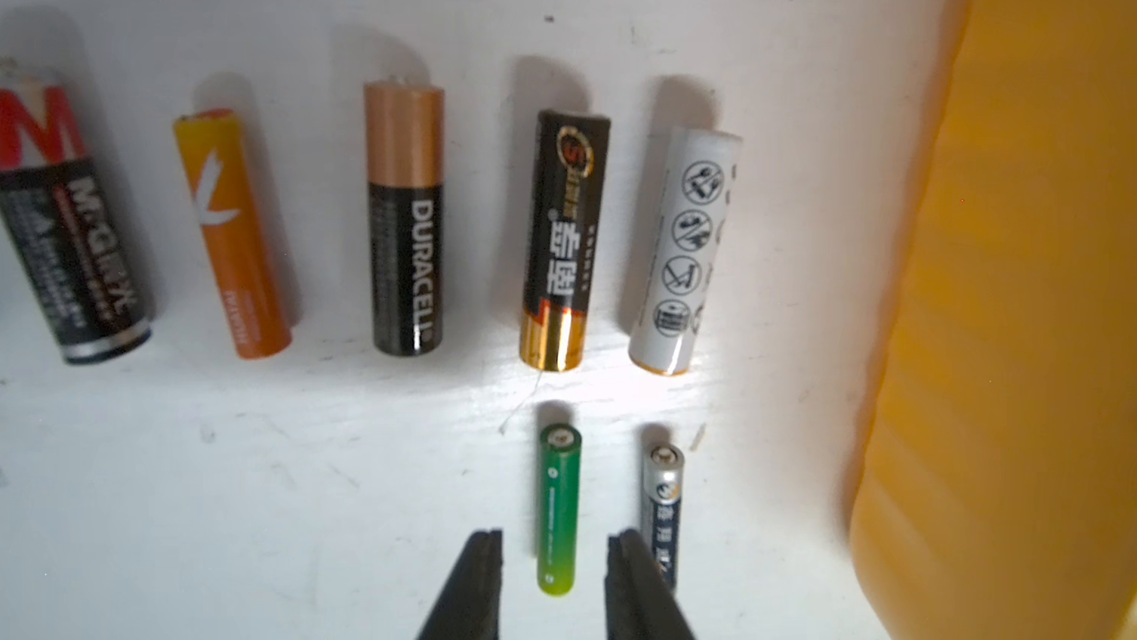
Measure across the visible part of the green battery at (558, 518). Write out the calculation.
True size ≈ 4.5 cm
Endpoints: (558, 596), (560, 423)
Apparent size = √((560 - 558)² + (596 - 423)²) = 173 px
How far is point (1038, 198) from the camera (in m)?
0.088
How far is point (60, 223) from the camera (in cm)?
8.4
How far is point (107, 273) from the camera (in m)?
0.091
